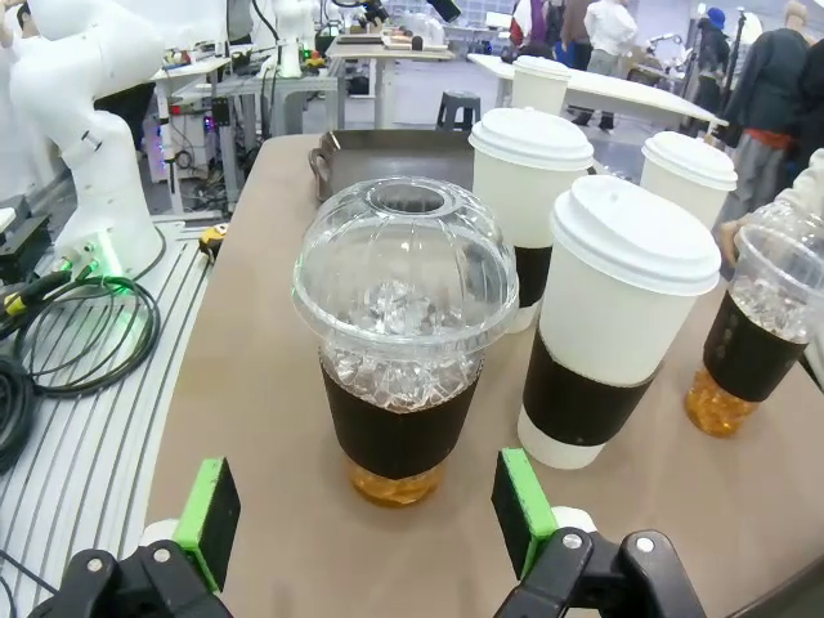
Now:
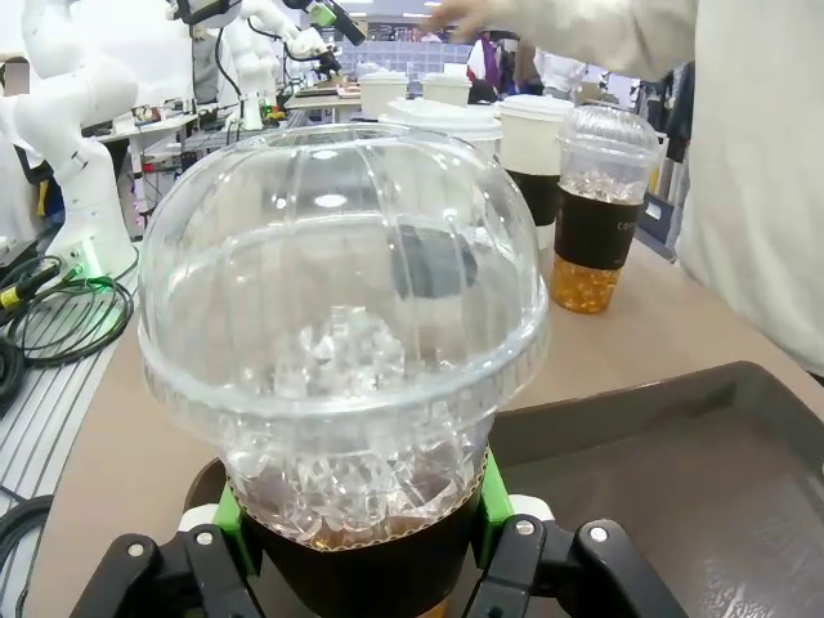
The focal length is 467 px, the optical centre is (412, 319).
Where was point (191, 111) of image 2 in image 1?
[223, 54]
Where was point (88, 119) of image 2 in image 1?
[102, 89]
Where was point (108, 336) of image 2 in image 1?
[130, 363]
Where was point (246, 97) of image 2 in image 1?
[284, 42]
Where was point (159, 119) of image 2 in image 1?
[188, 62]
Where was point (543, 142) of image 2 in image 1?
[698, 209]
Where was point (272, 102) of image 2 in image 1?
[310, 46]
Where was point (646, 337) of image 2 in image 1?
[774, 473]
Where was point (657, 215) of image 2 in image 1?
hidden
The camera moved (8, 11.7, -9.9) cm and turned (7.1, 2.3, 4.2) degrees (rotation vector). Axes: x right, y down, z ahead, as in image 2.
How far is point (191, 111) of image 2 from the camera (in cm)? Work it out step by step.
In image 1: (223, 54)
Lens distortion: too large to triangulate
Estimated depth ~ 222.9 cm
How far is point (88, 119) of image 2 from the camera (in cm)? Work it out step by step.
In image 1: (102, 89)
Lens distortion: too large to triangulate
Estimated depth ~ 60.1 cm
